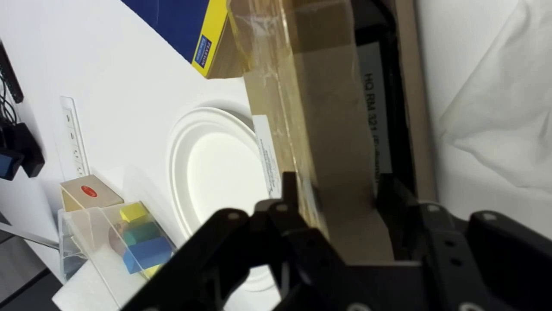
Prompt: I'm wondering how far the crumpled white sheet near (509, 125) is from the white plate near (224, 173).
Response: Approximately 10.8 inches.

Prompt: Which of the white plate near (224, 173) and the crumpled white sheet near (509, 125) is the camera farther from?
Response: The white plate.

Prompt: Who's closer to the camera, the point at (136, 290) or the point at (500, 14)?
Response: The point at (500, 14).

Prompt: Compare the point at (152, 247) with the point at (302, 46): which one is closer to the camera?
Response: The point at (302, 46).

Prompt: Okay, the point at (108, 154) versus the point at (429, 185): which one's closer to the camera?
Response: The point at (429, 185).

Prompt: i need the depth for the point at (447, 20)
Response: Approximately 7.6 inches.

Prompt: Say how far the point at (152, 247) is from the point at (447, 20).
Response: Approximately 18.6 inches.

